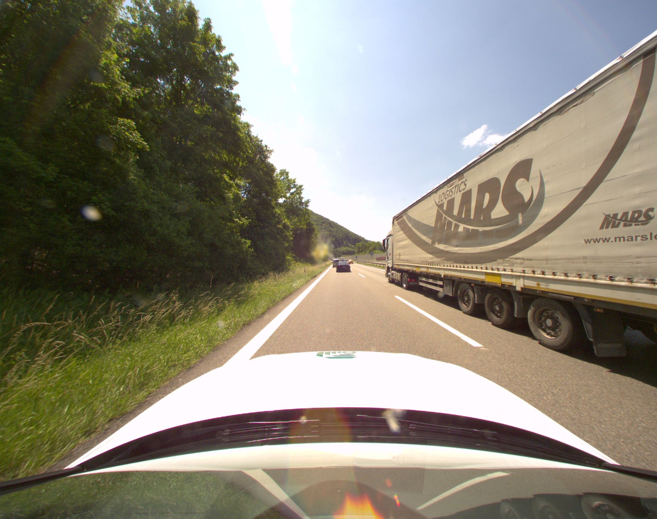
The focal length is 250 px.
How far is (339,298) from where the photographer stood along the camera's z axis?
9979 millimetres

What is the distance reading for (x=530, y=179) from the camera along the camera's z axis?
4367 mm

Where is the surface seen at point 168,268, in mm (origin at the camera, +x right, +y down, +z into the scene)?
(-5748, 366, 8569)

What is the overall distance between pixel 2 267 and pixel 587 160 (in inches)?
433

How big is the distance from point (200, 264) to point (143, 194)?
9.95 ft

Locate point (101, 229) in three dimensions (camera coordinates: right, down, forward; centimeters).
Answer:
(-631, -75, 667)

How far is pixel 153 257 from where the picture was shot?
8.11 metres

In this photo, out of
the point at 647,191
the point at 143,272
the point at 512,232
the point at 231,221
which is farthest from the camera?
the point at 231,221

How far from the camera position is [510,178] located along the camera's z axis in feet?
16.0

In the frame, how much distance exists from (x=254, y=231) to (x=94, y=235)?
565 inches

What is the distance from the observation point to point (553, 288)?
13.2 feet

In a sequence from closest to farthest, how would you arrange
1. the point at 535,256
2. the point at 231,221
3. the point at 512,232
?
the point at 535,256 < the point at 512,232 < the point at 231,221

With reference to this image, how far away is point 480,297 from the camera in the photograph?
19.8 ft

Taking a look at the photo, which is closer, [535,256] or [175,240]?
[535,256]

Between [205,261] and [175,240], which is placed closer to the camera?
[175,240]

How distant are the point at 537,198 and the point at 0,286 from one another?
10.5 m

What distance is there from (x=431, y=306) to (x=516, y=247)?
375 cm

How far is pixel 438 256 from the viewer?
8.30 m

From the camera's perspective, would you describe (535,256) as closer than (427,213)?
Yes

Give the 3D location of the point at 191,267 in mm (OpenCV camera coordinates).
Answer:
(-5914, 405, 10245)

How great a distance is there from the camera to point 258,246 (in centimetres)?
2127

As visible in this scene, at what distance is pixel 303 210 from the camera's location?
222 feet

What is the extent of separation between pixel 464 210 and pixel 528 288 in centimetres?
281
